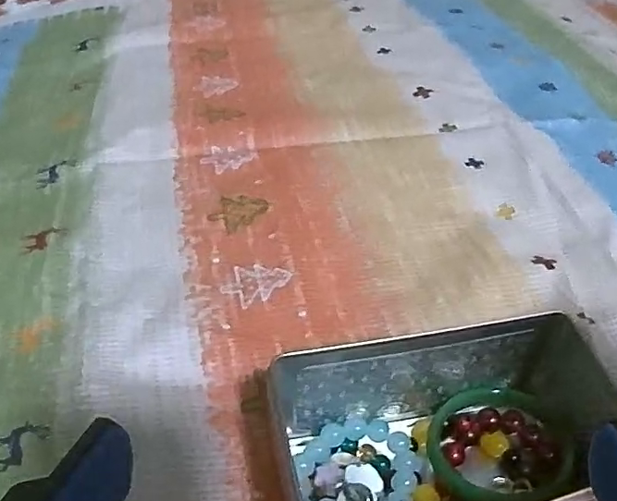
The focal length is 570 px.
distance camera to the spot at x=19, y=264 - 34.7 cm.
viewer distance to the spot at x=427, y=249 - 36.8 cm.
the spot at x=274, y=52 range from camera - 58.3 cm.
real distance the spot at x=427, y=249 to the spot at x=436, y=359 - 13.6 cm.
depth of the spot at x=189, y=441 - 26.2 cm.
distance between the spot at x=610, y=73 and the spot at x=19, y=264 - 65.0 cm.
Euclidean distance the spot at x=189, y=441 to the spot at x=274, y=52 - 44.2 cm.
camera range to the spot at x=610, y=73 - 59.7 cm.
